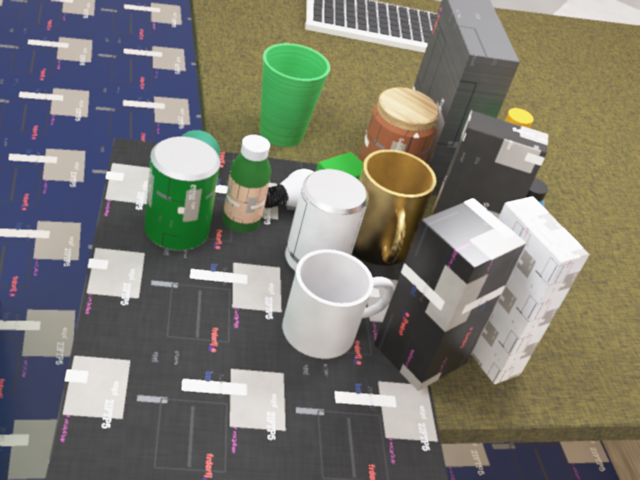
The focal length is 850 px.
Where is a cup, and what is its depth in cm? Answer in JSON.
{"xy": [290, 93], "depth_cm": 107.7}
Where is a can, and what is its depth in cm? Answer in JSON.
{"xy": [181, 193], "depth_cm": 89.7}
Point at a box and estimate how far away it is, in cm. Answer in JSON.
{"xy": [447, 291], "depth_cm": 79.7}
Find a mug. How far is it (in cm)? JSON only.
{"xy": [325, 319], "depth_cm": 84.5}
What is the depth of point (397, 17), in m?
1.463
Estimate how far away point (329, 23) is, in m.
1.398
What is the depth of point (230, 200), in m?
0.980
